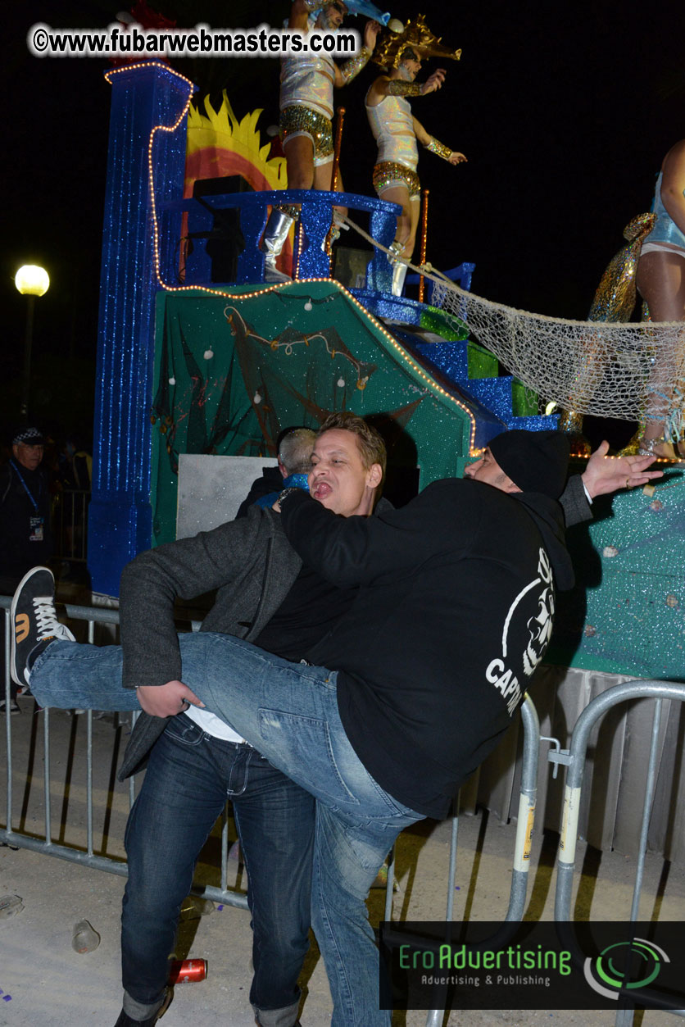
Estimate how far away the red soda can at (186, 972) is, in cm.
320.3
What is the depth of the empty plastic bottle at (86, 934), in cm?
340.2
